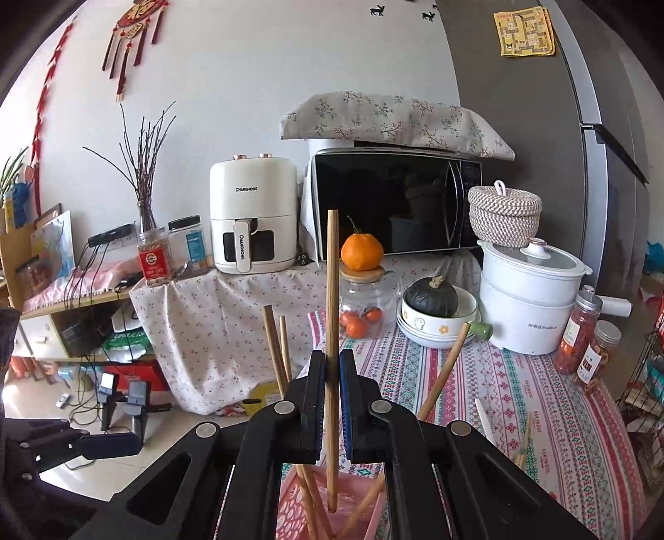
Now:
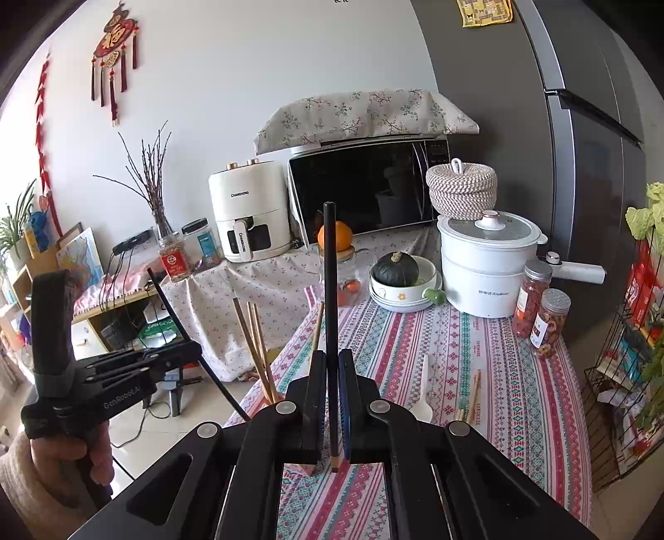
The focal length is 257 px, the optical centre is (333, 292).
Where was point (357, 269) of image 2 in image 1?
[381, 296]
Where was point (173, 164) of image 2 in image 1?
[170, 155]
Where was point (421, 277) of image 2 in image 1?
[459, 308]
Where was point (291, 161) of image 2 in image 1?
[318, 157]
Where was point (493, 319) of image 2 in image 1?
[534, 356]
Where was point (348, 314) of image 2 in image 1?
[372, 348]
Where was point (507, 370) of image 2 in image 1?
[561, 409]
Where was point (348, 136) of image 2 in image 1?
[386, 140]
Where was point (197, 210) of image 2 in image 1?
[188, 209]
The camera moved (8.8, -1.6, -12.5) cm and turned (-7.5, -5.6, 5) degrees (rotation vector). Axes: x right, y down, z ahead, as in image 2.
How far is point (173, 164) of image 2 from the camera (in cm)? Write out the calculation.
In image 1: (170, 155)
Lens distortion: too large to triangulate
Depth ≈ 75.7 cm
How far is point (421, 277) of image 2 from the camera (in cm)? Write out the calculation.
In image 1: (459, 308)
Lens distortion: too large to triangulate
Depth ≈ 54.9 cm
